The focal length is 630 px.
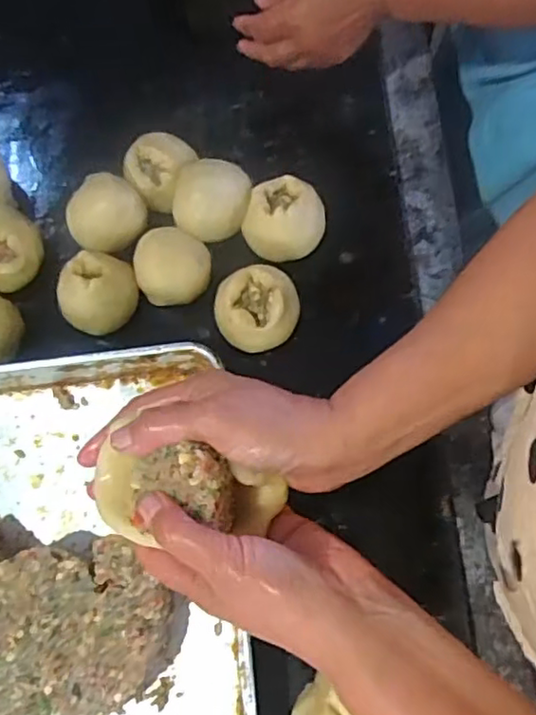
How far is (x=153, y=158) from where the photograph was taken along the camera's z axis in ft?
2.044

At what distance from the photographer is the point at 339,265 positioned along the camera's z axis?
0.643 metres

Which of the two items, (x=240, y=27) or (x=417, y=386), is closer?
(x=417, y=386)

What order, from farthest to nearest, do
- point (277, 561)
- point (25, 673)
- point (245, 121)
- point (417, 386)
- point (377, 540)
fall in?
point (245, 121) → point (377, 540) → point (25, 673) → point (417, 386) → point (277, 561)

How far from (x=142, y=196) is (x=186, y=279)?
91 mm

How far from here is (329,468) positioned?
0.327m

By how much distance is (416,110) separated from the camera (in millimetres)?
718

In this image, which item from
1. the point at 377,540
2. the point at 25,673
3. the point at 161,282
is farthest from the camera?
the point at 161,282

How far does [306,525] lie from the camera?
0.344 meters

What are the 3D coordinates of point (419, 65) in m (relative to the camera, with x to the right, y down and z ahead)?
(0.165, -0.313, 0.736)

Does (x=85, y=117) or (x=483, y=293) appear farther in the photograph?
(x=85, y=117)

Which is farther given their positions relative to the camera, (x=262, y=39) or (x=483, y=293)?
(x=262, y=39)

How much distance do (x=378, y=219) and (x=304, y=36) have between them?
17.5 cm

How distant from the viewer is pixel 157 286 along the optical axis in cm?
61.8

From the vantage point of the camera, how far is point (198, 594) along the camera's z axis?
321mm

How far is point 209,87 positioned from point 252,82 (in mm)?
47

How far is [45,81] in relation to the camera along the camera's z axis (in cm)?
72.6

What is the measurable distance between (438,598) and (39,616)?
1.122ft

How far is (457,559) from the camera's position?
0.551m

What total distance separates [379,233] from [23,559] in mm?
452

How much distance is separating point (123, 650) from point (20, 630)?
0.299 ft

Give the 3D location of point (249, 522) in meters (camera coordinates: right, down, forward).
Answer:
(-0.010, 0.094, 0.349)

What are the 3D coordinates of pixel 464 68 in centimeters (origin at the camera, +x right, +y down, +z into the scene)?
(23.6, -34.3, 81.5)
